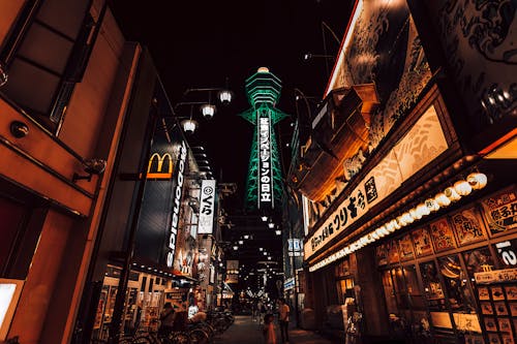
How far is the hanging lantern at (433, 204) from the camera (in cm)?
522.3
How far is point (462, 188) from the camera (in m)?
4.33
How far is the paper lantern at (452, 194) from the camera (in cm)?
462.5
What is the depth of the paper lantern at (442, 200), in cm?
491.4
